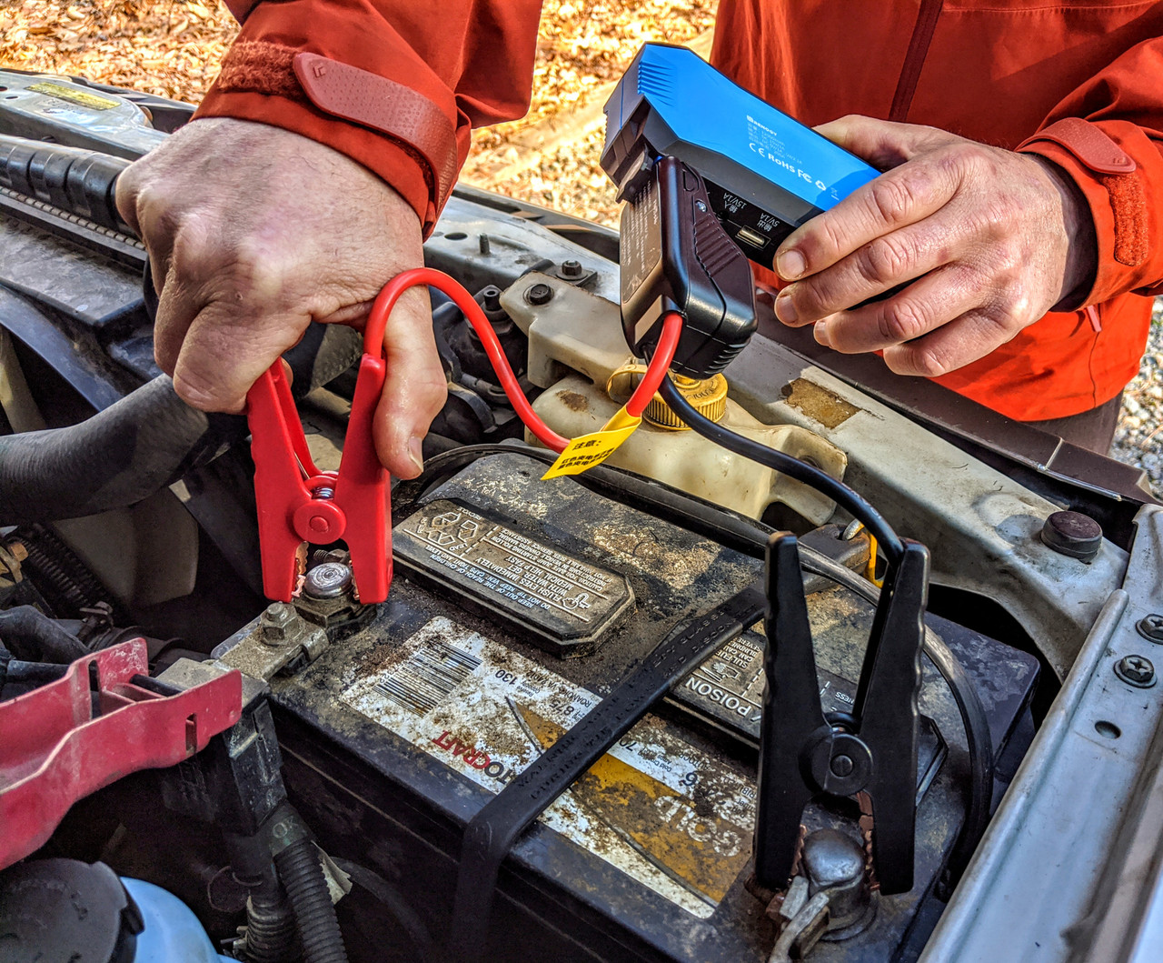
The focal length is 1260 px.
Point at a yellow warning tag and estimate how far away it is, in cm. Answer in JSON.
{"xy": [593, 446], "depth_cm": 40.5}
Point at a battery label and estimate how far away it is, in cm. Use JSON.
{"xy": [610, 802], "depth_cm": 41.0}
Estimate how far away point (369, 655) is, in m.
0.459
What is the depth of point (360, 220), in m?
0.434
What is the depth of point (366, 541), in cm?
43.7
